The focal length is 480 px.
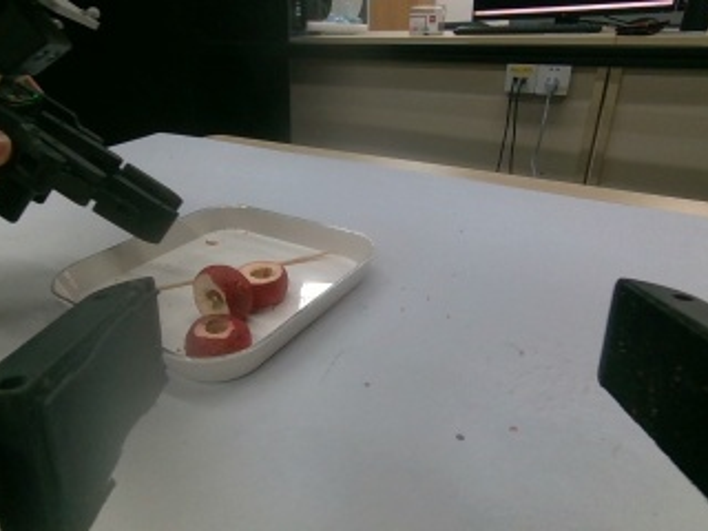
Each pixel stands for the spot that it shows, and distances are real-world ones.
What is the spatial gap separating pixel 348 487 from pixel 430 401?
5.4 cm

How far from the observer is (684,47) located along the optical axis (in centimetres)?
118.9

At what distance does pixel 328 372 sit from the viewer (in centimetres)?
22.1

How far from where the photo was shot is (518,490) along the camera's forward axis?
0.167 m

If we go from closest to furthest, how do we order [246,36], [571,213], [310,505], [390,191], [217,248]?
[310,505]
[217,248]
[571,213]
[390,191]
[246,36]

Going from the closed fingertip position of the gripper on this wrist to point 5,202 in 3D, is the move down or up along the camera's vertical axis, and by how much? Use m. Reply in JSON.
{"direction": "up", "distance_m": 0.039}

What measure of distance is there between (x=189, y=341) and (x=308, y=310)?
5.9 cm

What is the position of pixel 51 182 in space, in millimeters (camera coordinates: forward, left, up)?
(235, 152, 42)

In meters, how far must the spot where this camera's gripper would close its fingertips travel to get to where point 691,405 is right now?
0.062

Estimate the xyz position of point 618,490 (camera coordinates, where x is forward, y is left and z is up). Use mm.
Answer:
(166, -90, -76)

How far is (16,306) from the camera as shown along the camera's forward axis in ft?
0.905

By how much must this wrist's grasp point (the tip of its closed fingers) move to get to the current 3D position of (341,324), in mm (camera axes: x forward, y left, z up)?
(142, 11, -25)

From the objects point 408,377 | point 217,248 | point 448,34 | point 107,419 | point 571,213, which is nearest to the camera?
point 107,419

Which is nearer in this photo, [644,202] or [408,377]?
[408,377]

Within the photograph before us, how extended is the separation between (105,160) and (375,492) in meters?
0.224

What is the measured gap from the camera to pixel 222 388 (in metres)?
0.213

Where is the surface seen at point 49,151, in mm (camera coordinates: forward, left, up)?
(230, 150, 56)

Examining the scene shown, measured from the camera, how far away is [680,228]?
0.352m

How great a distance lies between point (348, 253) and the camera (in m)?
0.315

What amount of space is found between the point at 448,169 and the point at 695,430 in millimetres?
522

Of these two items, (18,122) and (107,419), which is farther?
(18,122)

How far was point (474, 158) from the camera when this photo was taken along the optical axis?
5.040 ft

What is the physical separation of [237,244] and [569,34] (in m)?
1.316

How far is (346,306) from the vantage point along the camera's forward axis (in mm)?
270

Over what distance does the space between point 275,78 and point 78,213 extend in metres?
1.095

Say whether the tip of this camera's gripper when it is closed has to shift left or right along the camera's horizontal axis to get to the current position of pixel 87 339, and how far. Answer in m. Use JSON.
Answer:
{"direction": "left", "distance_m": 0.041}

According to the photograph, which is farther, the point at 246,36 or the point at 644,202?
the point at 246,36
